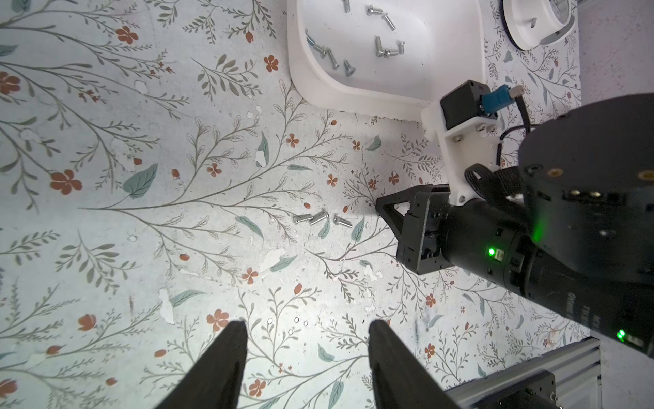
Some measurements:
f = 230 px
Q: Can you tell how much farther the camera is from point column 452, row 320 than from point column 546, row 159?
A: 22.1cm
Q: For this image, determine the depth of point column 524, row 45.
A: 41.8cm
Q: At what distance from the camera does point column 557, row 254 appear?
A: 12.6cm
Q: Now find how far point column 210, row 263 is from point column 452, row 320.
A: 33.8cm
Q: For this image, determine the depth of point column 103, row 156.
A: 18.7cm
